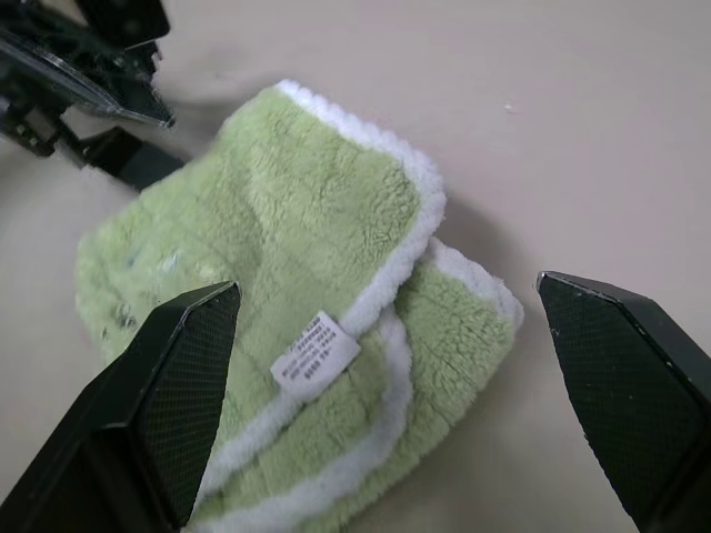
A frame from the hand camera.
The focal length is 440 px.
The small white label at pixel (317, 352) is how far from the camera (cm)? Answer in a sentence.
From the viewpoint of this photo, the small white label at pixel (317, 352) is 14.5 centimetres away.
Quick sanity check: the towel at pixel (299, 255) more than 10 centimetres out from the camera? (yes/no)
Yes
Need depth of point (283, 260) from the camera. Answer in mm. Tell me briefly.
Point (283, 260) appears at a camera distance of 169 millimetres.
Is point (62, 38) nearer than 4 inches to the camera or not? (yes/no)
No
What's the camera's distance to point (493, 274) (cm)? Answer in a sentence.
Relative to the camera, point (493, 274) sits at a depth of 16.7 centimetres.
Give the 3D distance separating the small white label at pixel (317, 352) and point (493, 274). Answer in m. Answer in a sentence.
The direct distance between the small white label at pixel (317, 352) and point (493, 274) works out to 0.074 metres.
